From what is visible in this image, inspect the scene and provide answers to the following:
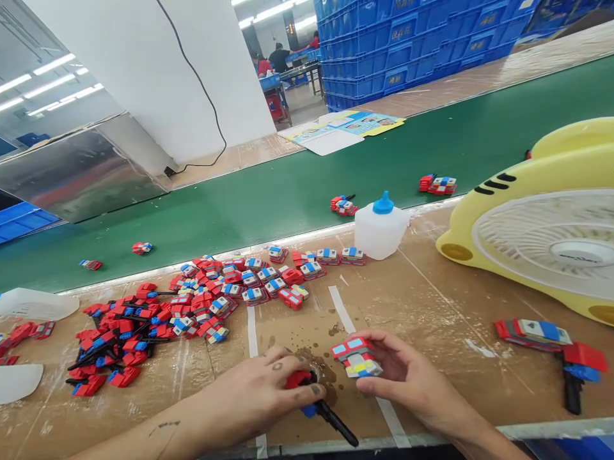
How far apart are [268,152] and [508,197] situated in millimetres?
914

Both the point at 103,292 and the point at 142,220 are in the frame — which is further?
the point at 142,220

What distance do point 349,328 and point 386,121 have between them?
102.5 centimetres

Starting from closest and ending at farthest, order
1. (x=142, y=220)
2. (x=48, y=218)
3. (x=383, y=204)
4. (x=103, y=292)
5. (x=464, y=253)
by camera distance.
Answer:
(x=383, y=204)
(x=464, y=253)
(x=103, y=292)
(x=142, y=220)
(x=48, y=218)

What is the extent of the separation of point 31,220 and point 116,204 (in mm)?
567

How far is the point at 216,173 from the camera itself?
0.918 m

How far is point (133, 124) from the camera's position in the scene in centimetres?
76.8

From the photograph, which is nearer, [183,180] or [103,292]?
[103,292]

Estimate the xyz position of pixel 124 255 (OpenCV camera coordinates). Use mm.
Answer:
(-665, 127, 615)

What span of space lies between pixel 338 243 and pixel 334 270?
90 millimetres

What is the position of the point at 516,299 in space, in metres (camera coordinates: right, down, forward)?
(0.314, 0.141, 0.383)

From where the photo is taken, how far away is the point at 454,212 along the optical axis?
35.3 cm

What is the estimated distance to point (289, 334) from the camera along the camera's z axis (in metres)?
0.358

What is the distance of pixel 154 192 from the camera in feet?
2.821

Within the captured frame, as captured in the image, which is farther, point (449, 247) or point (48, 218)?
point (48, 218)

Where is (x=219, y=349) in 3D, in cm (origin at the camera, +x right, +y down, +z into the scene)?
(-16.4, 29.7, 35.1)

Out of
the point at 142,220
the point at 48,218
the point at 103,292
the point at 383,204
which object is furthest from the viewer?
the point at 48,218

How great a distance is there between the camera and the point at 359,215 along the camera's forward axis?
37.0 centimetres

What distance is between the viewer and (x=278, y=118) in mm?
3370

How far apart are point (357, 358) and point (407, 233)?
1.085 feet

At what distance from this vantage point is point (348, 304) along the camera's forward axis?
0.390 metres

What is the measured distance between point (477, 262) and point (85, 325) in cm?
88.1

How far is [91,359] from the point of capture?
12.89 inches
